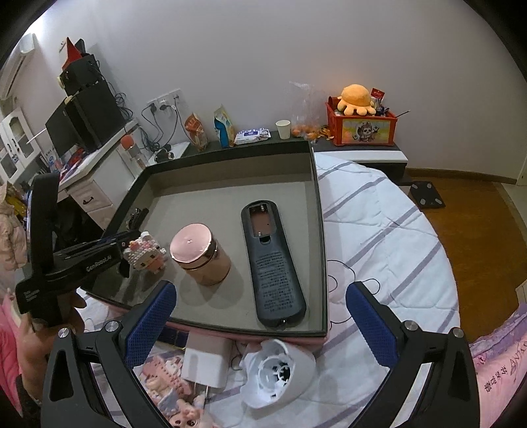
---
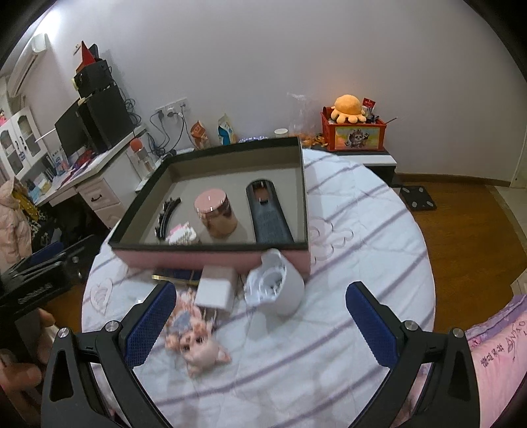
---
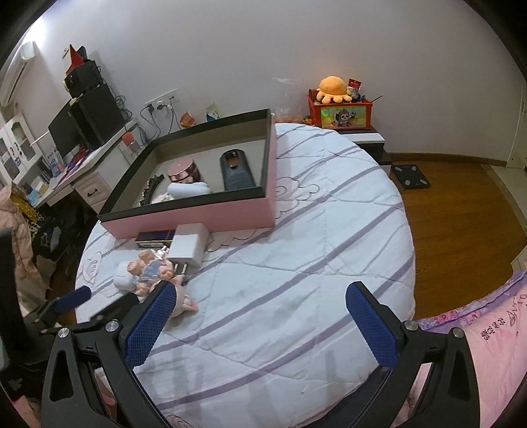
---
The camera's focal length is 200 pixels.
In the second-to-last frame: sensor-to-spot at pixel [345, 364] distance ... 0.143 m
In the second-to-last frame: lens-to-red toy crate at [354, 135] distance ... 0.878 m
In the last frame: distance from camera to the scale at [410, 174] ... 1.142 m
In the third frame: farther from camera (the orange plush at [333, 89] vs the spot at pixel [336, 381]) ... The orange plush at [333, 89]
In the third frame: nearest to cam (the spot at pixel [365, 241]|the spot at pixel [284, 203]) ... The spot at pixel [365, 241]
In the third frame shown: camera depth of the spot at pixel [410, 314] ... 0.145 m
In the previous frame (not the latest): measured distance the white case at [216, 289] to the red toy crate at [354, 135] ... 1.002 m
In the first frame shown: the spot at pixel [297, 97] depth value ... 0.834 m
